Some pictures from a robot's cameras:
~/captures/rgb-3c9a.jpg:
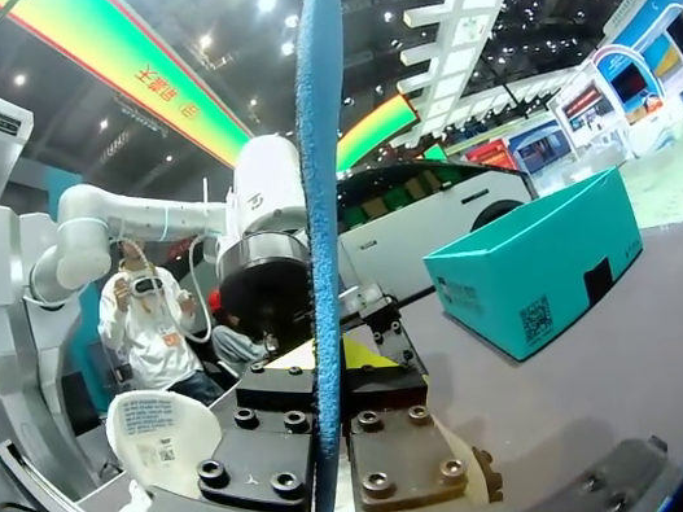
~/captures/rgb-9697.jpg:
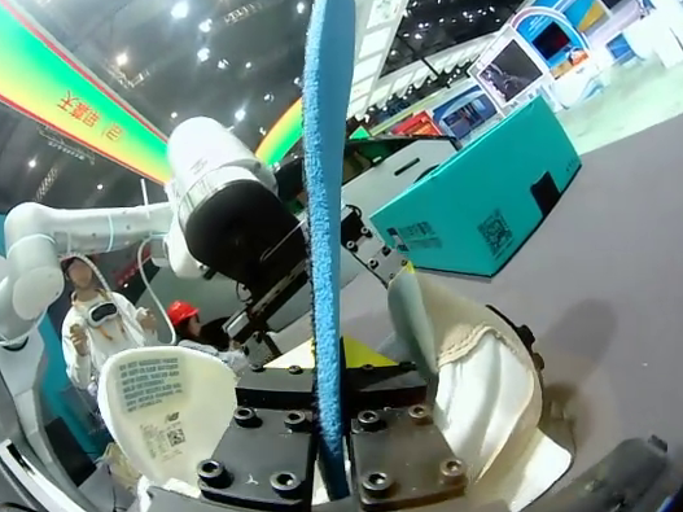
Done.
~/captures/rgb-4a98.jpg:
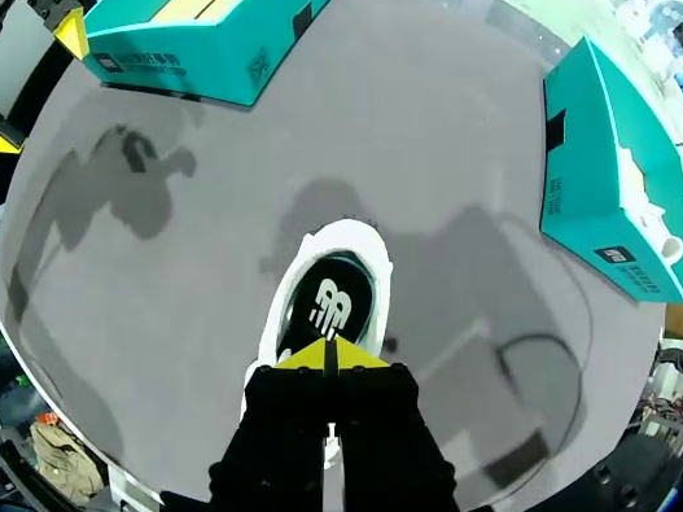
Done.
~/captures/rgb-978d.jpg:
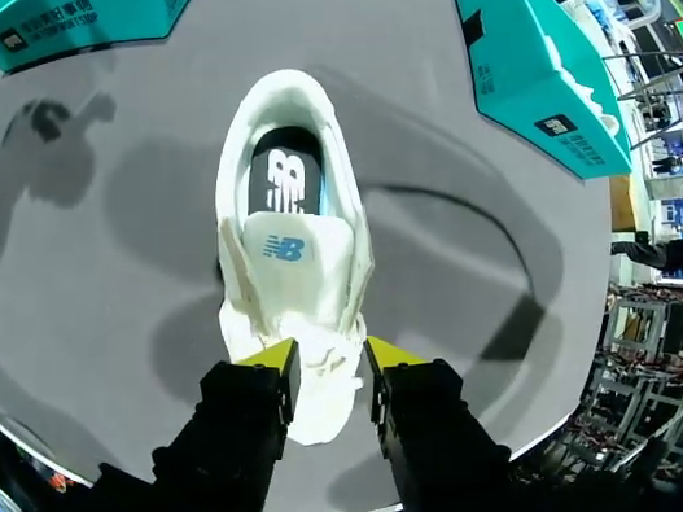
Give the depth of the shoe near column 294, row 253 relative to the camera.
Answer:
Around 0.13 meters.
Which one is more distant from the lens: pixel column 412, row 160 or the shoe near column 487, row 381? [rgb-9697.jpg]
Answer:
It's pixel column 412, row 160.
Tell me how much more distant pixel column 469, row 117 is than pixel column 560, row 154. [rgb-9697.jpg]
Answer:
5.56 meters more distance.
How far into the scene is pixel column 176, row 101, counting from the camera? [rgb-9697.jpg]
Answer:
It's roughly 4.64 meters from the lens.
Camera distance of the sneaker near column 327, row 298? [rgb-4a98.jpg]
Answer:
It's roughly 0.21 meters from the lens.
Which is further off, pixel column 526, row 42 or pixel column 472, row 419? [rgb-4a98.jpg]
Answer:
Pixel column 526, row 42 is more distant.
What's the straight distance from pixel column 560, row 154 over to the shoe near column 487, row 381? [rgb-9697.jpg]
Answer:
I'd say 0.43 meters.
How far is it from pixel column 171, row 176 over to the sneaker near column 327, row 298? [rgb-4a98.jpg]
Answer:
It comes to 0.24 meters.
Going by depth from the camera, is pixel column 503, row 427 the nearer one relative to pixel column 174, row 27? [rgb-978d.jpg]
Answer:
No
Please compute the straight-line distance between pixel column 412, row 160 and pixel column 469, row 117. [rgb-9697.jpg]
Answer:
Roughly 4.85 meters in a straight line.
